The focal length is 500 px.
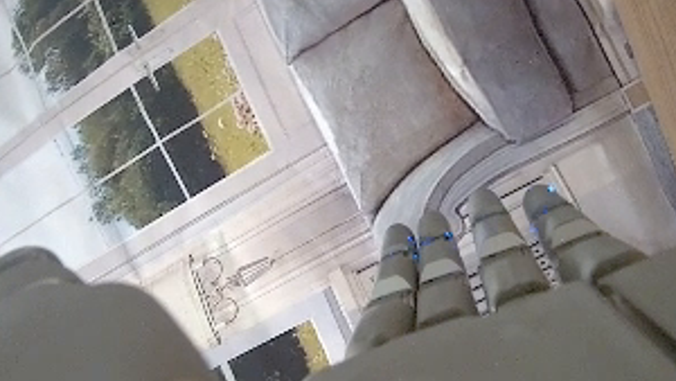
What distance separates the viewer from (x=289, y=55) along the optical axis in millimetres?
606

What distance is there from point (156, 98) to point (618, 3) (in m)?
0.552

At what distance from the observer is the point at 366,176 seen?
23.64 inches

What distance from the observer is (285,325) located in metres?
0.631

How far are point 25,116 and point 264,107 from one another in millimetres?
350

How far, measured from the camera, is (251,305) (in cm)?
64.5

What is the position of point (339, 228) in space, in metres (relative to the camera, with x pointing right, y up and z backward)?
(0.003, -0.043, -0.613)

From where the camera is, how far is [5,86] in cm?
72.8

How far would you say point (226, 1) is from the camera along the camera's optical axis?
0.625 m

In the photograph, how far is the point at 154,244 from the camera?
683 mm

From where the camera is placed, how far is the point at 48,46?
2.287 feet

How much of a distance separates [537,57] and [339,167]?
0.833 ft

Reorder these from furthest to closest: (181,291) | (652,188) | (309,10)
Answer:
(181,291) → (309,10) → (652,188)

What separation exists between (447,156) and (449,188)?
0.111 ft

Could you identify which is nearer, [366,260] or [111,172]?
[366,260]

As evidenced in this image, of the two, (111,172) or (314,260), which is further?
(111,172)

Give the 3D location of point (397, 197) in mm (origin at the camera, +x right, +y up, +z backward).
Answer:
(73, -7, -592)

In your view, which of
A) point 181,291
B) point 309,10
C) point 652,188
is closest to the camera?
point 652,188

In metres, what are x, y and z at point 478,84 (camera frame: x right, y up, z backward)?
(0.160, 0.109, -0.555)

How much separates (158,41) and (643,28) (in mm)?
554

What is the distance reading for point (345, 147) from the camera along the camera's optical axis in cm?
60.2

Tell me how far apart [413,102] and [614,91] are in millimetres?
218

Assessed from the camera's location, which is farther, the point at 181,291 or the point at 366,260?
the point at 181,291
